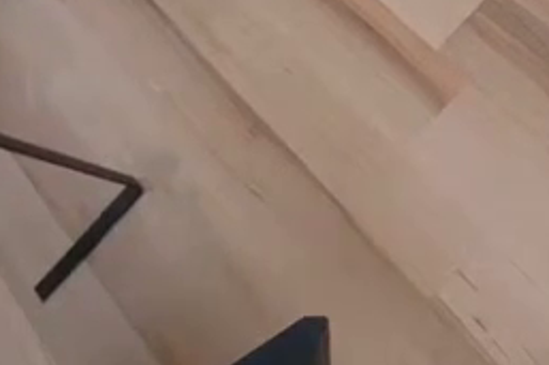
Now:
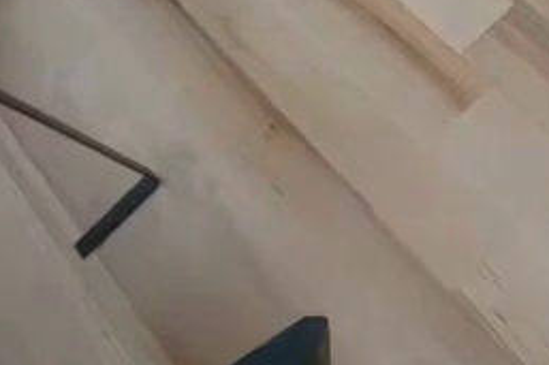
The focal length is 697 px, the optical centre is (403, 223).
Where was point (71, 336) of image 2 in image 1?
out of view
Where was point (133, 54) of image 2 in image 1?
[111, 57]
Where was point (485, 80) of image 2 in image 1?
[462, 76]
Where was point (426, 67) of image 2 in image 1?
[401, 63]
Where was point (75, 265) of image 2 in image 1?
[33, 312]
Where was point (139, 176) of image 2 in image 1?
[121, 186]
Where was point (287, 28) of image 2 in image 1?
[261, 26]
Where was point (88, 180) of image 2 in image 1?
[75, 188]
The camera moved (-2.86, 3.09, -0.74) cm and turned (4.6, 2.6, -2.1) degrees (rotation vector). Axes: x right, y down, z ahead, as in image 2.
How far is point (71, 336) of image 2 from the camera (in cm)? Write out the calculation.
In image 1: out of view, so can't triangulate
Depth by eye ≈ 23.3 cm
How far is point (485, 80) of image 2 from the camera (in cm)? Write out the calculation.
In image 1: (462, 76)
Lens distortion: small
With the camera's turn undone = (462, 76) rotated by (-4.6, -2.6, 2.1) degrees = (434, 136)
Parallax in y = 136 - 80 = 56 px
Pixels from centre = 136 - 223 = -87 px
Depth = (focal length * move down - pixels from centre * move ahead) / parallax = (697 * 3.09 - (-87) * (-0.74)) / 56 = (2153.73 - 64.38) / 56 = 2089.35 / 56 = 37.3 cm
